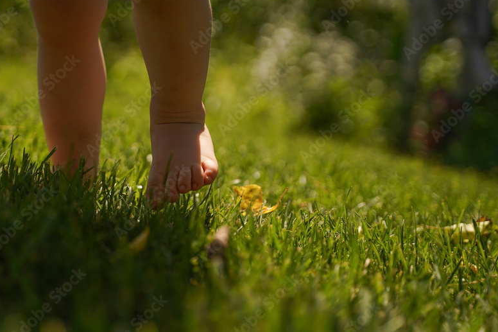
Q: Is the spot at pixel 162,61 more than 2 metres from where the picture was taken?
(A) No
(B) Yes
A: A
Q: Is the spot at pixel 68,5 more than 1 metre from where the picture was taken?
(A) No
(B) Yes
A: A
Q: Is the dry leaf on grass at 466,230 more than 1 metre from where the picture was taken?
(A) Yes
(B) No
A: B
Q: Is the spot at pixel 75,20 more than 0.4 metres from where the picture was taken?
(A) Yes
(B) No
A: A
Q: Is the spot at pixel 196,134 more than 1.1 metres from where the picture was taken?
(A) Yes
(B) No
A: B
